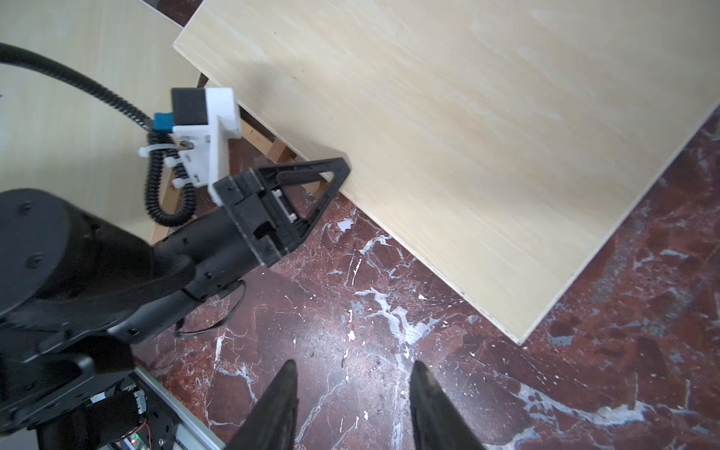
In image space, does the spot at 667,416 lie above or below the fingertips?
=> Below
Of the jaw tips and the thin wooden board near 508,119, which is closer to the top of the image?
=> The thin wooden board near 508,119
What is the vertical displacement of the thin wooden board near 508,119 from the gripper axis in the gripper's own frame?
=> 6.8cm up
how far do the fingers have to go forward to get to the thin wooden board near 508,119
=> About 16.8cm
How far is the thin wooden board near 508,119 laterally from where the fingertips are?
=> 13.1cm right
